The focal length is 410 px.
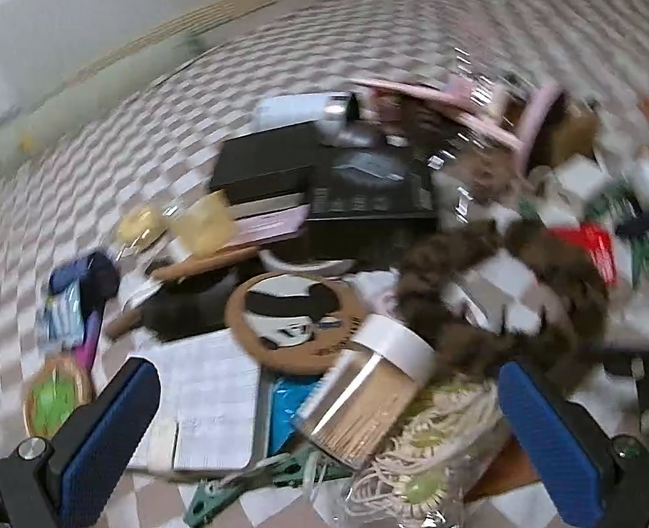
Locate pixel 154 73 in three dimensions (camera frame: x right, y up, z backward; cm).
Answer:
(-42.1, 46.5, -85.6)

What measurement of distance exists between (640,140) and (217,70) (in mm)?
805

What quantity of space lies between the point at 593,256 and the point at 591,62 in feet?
1.39

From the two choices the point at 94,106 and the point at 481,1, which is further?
the point at 94,106

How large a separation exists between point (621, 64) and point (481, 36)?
0.26 meters

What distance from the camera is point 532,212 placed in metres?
0.32

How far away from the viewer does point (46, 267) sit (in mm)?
458

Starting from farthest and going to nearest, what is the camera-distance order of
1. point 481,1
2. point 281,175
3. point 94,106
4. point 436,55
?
point 94,106 > point 481,1 > point 436,55 > point 281,175

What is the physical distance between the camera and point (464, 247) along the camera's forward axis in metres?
0.29

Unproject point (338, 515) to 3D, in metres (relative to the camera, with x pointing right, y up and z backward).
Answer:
(0.008, -0.146, -0.203)

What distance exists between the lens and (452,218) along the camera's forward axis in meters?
0.35

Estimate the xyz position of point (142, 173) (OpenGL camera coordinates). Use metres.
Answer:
(-0.273, 0.132, -0.552)

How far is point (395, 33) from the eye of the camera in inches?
27.18

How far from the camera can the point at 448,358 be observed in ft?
0.68

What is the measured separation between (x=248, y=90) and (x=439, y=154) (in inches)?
17.32

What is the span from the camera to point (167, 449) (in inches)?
9.16

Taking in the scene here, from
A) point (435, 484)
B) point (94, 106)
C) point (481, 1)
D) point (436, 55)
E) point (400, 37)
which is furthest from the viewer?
point (94, 106)

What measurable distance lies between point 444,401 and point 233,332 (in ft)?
0.44

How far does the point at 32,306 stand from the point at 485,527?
20.52 inches

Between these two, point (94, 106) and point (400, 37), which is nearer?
point (400, 37)

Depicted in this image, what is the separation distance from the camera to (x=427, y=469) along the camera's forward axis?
0.17m

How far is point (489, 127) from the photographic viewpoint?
35.4 cm

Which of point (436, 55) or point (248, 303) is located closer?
point (248, 303)
